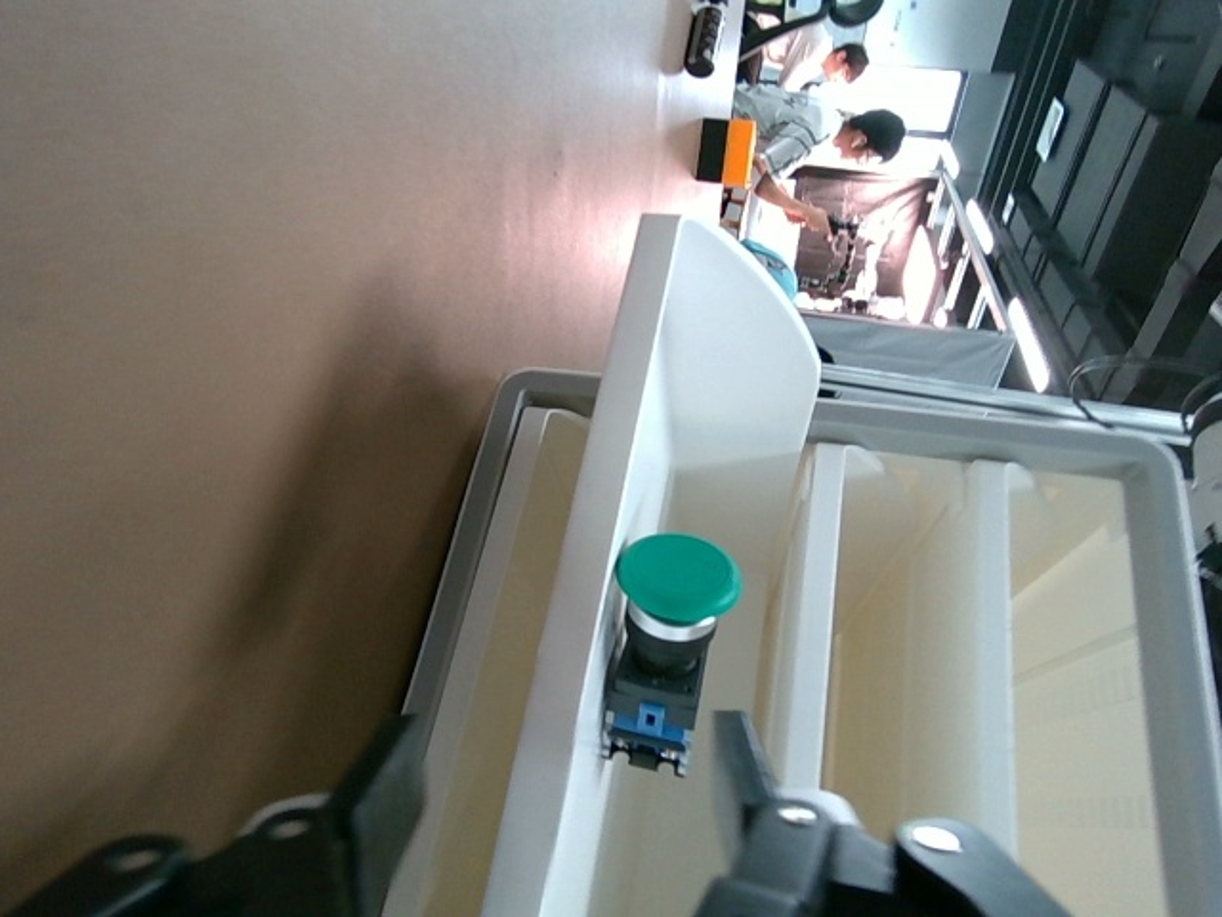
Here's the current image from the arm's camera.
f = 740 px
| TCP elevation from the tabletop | 8.9 centimetres |
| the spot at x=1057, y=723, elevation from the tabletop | 28.3 centimetres |
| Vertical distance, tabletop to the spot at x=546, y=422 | 2.6 centimetres |
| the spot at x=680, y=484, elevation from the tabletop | 9.2 centimetres |
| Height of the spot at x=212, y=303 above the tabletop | 0.0 centimetres |
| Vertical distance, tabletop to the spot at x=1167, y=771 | 28.5 centimetres |
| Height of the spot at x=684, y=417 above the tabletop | 9.3 centimetres |
